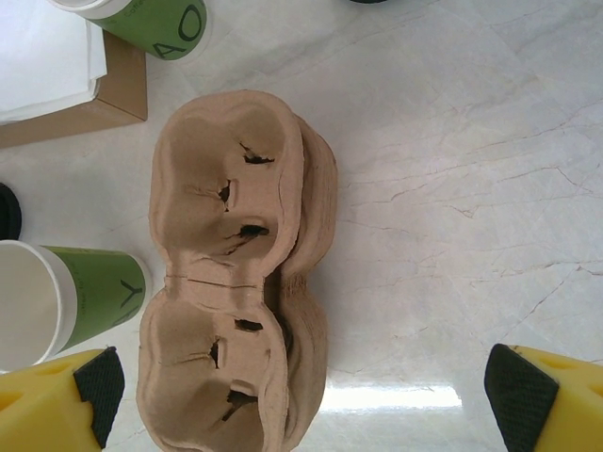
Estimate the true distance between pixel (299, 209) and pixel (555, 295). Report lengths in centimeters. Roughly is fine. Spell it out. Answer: Twenty centimetres.
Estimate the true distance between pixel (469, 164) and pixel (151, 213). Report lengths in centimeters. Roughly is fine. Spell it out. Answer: Twenty-two centimetres.
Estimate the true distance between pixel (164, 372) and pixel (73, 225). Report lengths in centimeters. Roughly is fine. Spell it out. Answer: Twenty-two centimetres.
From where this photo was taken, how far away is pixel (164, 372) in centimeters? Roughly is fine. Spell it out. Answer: Twenty-three centimetres.
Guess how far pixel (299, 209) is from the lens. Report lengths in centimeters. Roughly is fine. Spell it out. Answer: Eighteen centimetres.
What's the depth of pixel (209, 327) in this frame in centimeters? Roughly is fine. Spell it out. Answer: Twenty-five centimetres.
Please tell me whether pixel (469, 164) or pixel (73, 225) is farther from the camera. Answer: Pixel (73, 225).
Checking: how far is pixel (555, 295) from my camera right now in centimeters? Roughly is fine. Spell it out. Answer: Twenty-five centimetres.
